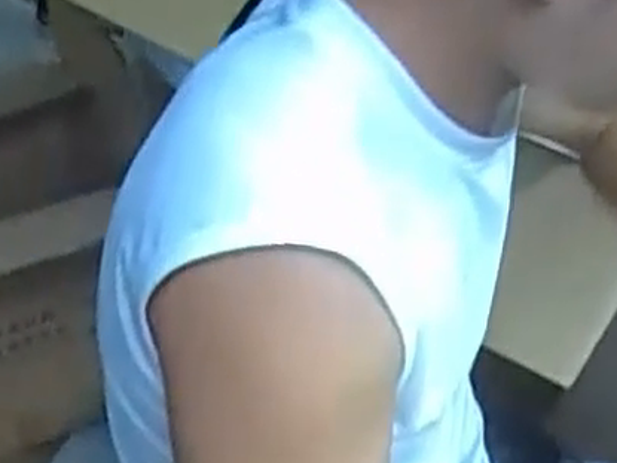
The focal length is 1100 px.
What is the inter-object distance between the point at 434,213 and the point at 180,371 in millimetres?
143

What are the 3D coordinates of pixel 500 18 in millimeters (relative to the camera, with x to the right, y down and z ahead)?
(88, -97, 501)

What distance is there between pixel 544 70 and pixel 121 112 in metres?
1.27

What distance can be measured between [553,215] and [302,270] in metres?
0.46

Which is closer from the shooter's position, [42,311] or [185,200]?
[185,200]

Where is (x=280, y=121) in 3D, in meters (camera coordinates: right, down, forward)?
(-0.012, -0.049, 0.506)

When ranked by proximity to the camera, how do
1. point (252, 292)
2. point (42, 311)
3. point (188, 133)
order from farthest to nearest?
point (42, 311), point (188, 133), point (252, 292)

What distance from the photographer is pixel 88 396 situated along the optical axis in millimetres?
1732

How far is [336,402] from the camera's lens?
0.49m

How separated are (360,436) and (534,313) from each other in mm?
365

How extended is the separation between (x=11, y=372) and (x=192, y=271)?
1200mm

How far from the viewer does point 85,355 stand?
1678 mm

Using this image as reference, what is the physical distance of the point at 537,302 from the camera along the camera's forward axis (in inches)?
32.87

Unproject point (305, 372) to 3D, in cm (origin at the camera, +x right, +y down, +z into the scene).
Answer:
(-0.1, 6.2, 48.9)

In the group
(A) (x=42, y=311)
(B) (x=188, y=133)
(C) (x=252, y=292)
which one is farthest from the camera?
(A) (x=42, y=311)

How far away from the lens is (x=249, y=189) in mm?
491

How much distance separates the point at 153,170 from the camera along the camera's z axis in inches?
20.68

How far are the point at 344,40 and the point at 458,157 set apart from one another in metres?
0.08

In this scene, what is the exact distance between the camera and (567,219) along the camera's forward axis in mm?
879

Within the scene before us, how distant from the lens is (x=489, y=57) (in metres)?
0.53

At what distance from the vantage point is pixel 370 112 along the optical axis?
0.51 metres

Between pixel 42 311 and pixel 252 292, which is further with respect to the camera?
pixel 42 311
